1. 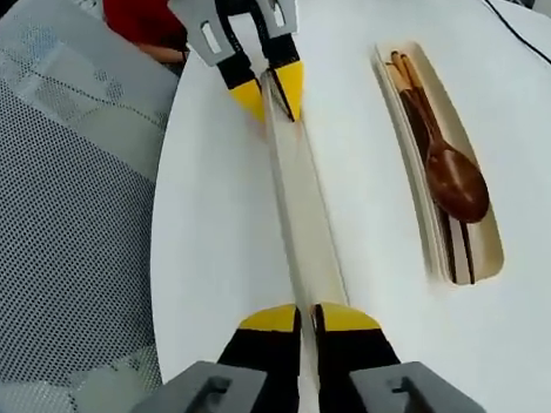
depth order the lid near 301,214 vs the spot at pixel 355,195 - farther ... spot at pixel 355,195
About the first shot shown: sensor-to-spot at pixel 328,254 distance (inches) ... 6.0
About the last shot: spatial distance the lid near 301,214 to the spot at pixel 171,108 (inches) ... 9.4
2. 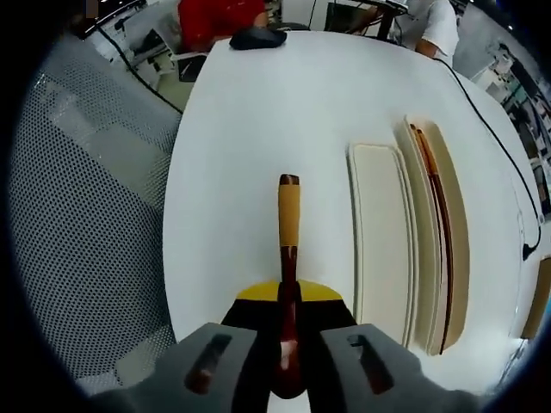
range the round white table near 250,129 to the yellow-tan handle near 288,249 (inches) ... 4.6
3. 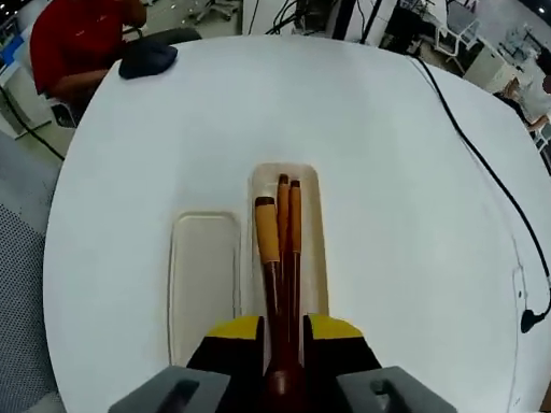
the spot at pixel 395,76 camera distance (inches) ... 11.6
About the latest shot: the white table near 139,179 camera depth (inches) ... 7.3
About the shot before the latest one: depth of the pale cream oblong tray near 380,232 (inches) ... 5.1
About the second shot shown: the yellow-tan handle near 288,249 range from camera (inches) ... 4.8
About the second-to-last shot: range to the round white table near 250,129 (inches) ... 6.5
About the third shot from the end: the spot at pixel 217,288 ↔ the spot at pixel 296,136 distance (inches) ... 5.1
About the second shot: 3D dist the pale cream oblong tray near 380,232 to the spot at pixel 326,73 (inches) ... 8.1
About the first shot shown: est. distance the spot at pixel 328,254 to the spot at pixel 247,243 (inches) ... 2.5
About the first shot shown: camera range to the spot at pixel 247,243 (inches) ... 7.2
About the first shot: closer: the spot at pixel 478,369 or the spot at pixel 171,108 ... spot at pixel 478,369
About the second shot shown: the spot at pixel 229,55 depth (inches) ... 8.7
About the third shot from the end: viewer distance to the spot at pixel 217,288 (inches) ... 6.9
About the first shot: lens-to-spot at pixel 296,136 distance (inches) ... 7.3
